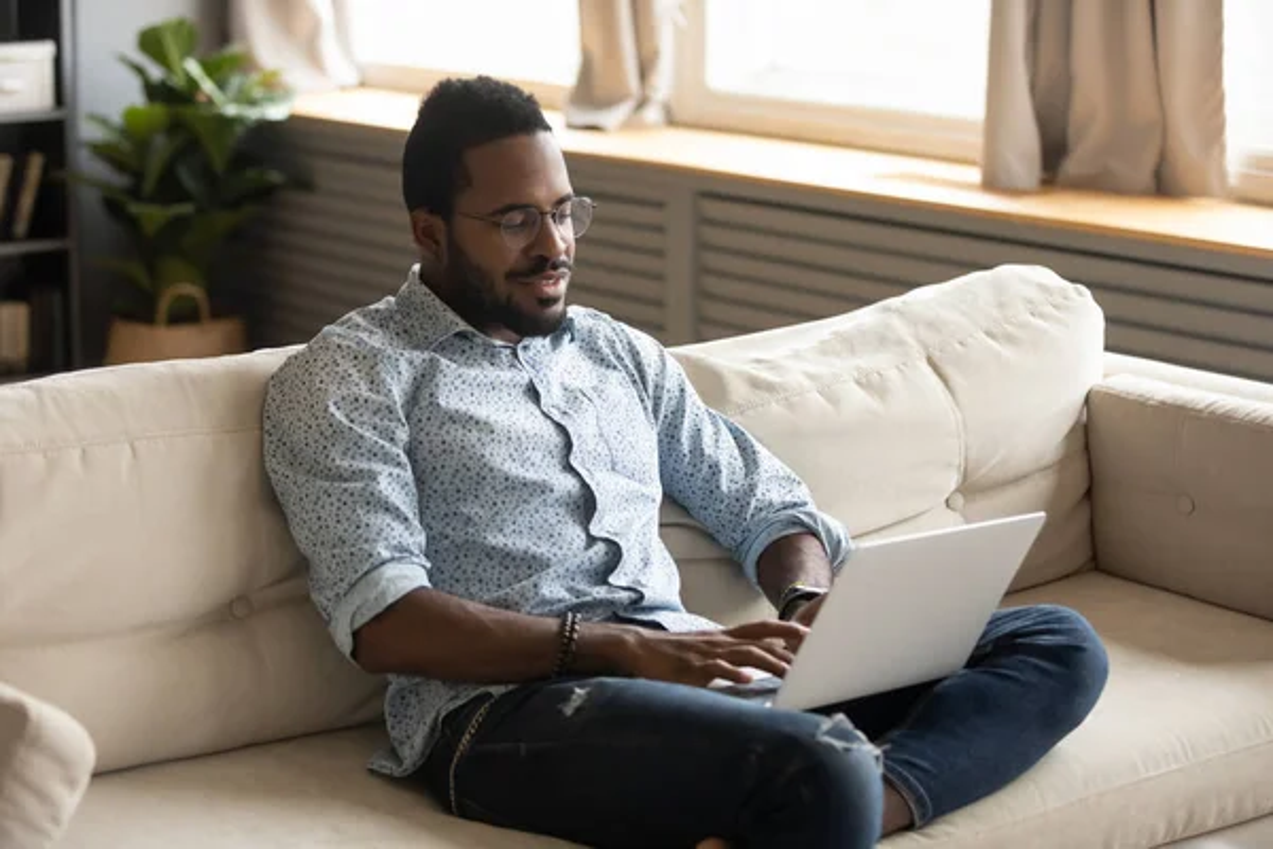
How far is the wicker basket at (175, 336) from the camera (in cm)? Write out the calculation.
Opposite edges: (106, 339), (245, 328)
Real size ~ 34.1 cm
Size in the image = sqrt((245 - 106)**2 + (339 - 328)**2) = 139 px
Focal length ~ 2140 px
Distance = focal length * real size / size in the image = 2140 * 34.1 / 139 = 525.0 cm
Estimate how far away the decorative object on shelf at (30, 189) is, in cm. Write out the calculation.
Opposite edges: (37, 151), (17, 239)
Real size ~ 22.1 cm
Size in the image = sqrt((37 - 17)**2 + (239 - 151)**2) = 90 px
Distance = focal length * real size / size in the image = 2140 * 22.1 / 90 = 525.5 cm
